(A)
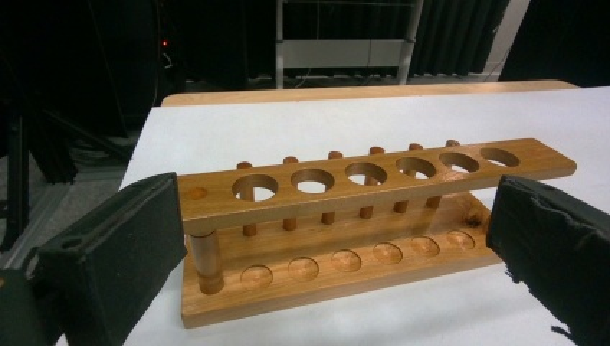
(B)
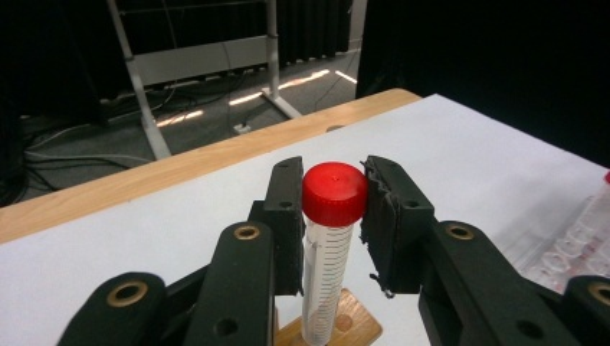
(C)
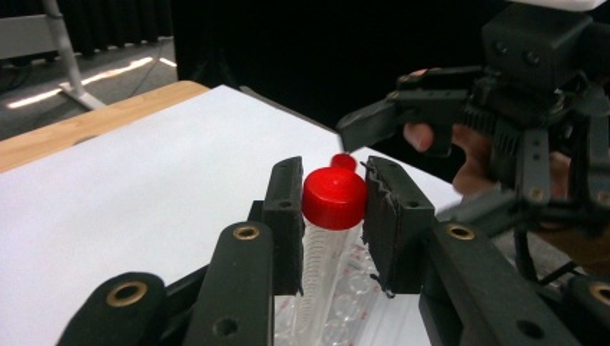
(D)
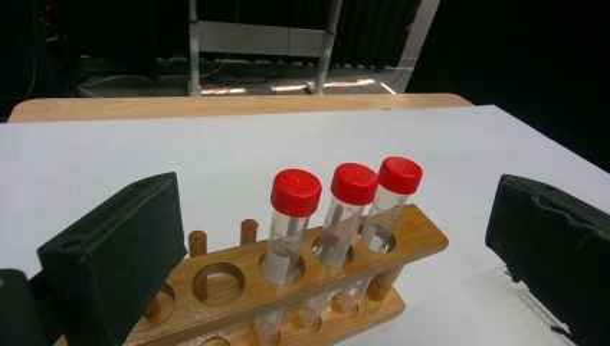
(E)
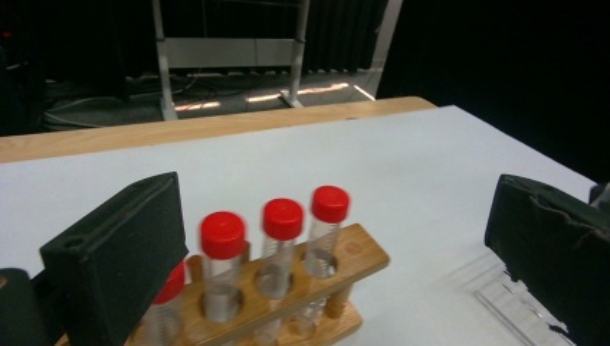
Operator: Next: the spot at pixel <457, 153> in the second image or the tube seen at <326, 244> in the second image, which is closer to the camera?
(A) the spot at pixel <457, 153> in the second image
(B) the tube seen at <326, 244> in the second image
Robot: B
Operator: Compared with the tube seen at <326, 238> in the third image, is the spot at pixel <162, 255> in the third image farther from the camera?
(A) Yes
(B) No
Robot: A
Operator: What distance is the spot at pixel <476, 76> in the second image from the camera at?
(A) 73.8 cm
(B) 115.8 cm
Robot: B
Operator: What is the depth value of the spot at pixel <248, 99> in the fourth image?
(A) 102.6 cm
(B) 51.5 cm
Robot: B
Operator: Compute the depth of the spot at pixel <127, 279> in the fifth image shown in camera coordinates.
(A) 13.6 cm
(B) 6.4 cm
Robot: B
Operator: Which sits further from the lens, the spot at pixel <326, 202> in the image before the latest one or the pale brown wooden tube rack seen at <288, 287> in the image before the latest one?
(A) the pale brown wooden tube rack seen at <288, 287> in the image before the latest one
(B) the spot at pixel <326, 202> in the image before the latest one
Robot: B
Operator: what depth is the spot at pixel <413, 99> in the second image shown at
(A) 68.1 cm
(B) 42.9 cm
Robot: A
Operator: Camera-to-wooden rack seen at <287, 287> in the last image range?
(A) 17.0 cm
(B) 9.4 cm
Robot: A
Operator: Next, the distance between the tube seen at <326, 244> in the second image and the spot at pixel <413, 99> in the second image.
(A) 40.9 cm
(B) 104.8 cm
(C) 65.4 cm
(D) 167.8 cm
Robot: C
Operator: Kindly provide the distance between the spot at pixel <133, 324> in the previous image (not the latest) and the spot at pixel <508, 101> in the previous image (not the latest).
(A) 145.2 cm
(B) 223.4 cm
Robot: A
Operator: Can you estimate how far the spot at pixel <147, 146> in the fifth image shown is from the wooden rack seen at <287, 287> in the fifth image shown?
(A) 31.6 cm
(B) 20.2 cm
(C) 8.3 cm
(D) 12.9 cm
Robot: A
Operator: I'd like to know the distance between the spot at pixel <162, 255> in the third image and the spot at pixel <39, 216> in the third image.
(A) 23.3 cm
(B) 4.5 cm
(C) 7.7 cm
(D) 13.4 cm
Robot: D
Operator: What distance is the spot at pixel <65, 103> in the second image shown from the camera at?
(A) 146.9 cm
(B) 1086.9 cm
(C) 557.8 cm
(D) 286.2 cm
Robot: A
